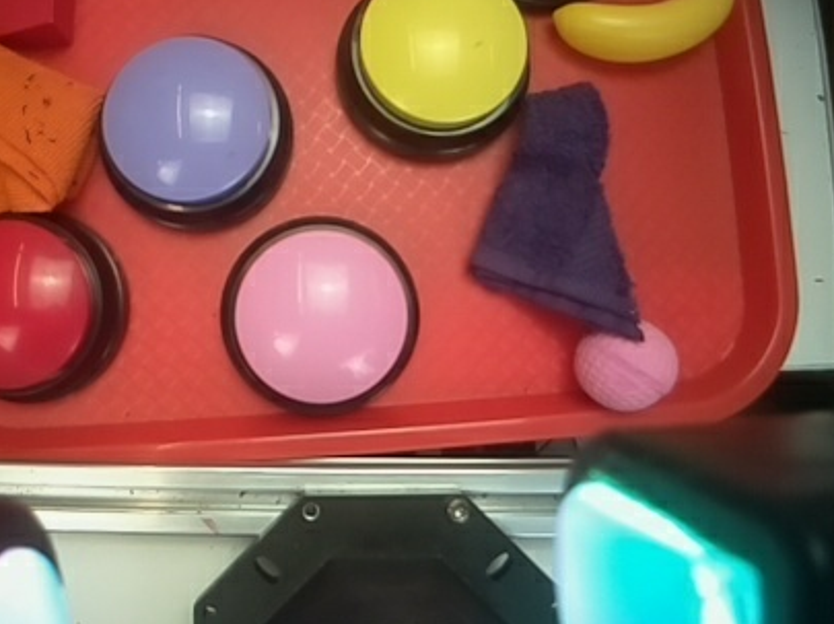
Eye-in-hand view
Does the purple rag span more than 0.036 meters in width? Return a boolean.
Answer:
true
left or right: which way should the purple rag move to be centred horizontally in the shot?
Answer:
left
